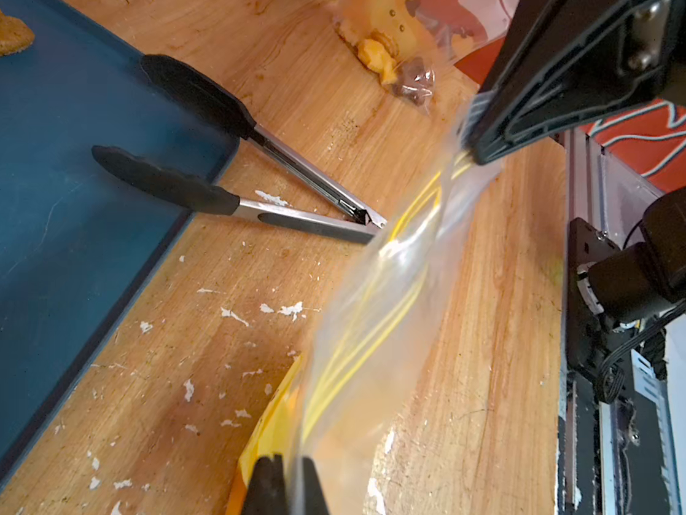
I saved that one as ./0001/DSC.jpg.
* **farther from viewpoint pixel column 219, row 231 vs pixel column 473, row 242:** pixel column 473, row 242
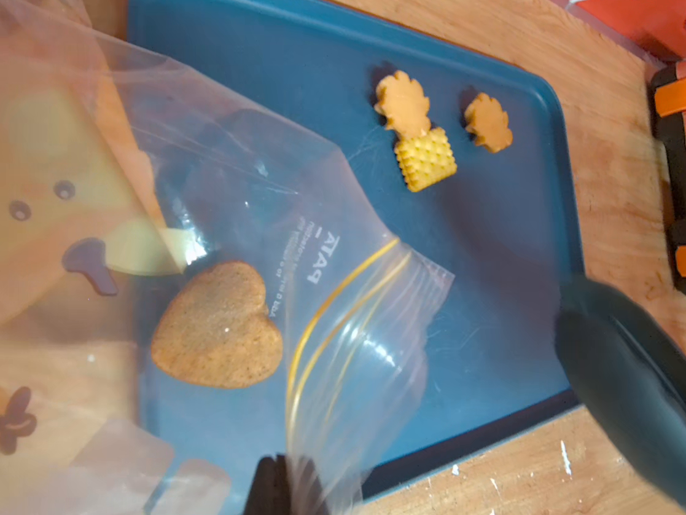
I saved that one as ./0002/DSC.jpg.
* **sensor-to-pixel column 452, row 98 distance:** 12.9 inches
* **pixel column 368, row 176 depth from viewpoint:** 10.5 inches
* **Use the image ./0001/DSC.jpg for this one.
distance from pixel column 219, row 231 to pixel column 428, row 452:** 8.1 inches
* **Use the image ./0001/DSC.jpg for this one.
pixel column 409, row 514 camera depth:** 10.7 inches
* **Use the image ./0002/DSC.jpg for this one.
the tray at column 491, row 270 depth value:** 13.2 inches
